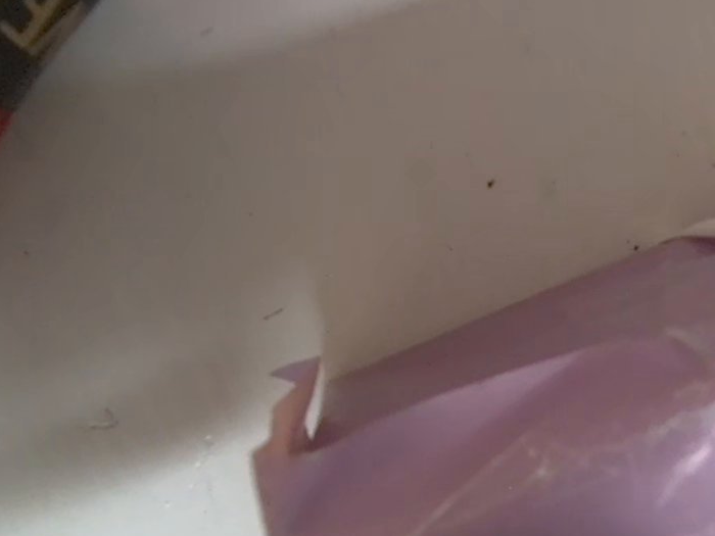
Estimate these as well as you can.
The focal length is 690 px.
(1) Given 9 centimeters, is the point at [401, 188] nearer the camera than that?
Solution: No
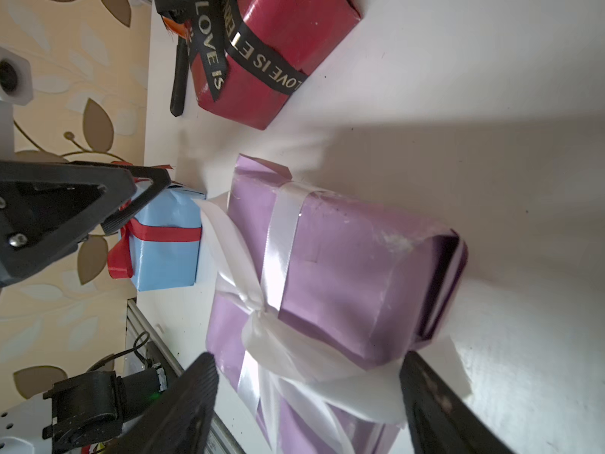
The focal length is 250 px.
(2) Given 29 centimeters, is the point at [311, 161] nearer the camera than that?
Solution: Yes
